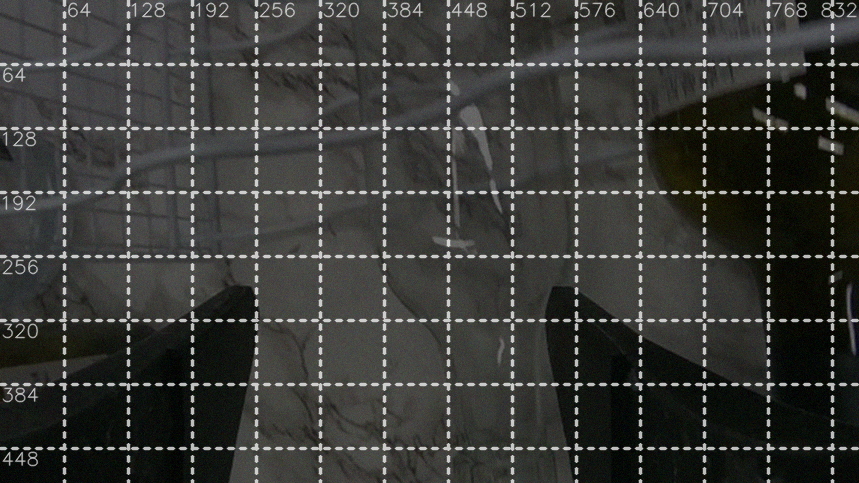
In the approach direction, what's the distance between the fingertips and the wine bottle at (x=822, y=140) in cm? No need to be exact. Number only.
2
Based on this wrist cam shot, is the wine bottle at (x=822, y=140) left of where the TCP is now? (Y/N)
N
